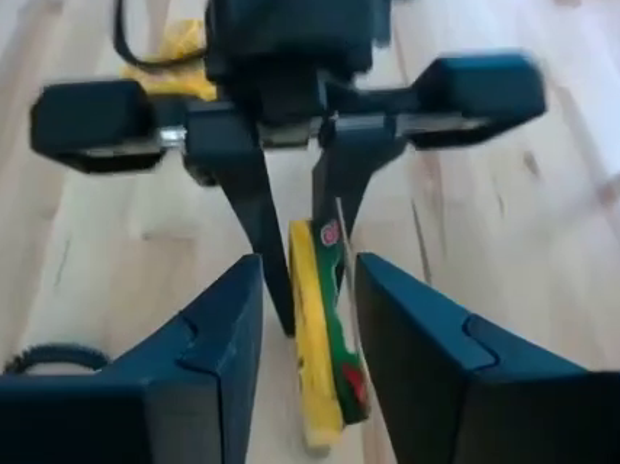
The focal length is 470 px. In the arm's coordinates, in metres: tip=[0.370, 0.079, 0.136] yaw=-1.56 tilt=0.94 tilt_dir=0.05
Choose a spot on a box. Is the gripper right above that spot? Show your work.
Box: at (323, 341)
Going straight down, the gripper lands at: (311, 403)
Error right in the image ≈ 0.003 m
Error up in the image ≈ 0.004 m
Image right, in the arm's axes = (cos(yaw), sin(yaw)) = (cos(-1.56), sin(-1.56)) = (0.011, -1.000)
Image up, in the arm's axes = (-sin(yaw), cos(yaw)) = (1.000, 0.011)
Move = error right * image right + error up * image up = 0.003 * (0.011, -1.000) + 0.004 * (1.000, 0.011) = (0.004, -0.003) m
New position = tip + move = (0.370, 0.079) + (0.004, -0.003) = (0.374, 0.076) m
Length of the move = sqrt(0.004^2 + (-0.003)^2) = 0.005 m
Lined up (within 0.02 m)? 0.005 < 0.02, so yes
